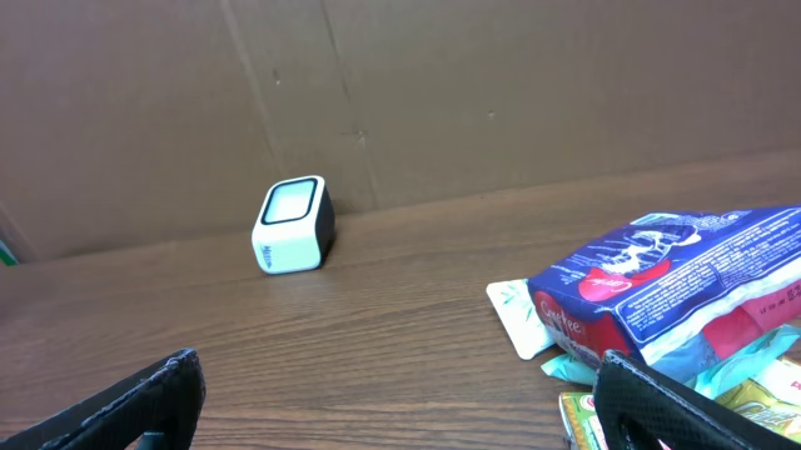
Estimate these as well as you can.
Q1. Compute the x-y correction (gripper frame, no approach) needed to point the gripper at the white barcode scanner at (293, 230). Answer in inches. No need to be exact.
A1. In the gripper's frame, pointing the fingers straight at the white barcode scanner at (293, 230) calls for a shift of 5 in left and 6 in down.

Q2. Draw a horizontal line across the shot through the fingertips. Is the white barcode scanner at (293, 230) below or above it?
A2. In the shot, the white barcode scanner at (293, 230) is above the fingertips.

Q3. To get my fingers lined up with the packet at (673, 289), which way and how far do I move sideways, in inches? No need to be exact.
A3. 5 in right to line up with the packet at (673, 289).

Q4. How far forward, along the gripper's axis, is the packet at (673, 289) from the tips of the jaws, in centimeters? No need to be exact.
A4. Estimated 10 cm.

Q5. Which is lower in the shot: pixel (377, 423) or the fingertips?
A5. In the shot, pixel (377, 423) appears lower than the fingertips.

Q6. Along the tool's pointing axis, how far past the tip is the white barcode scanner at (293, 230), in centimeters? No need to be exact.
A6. I'd say 39 cm.

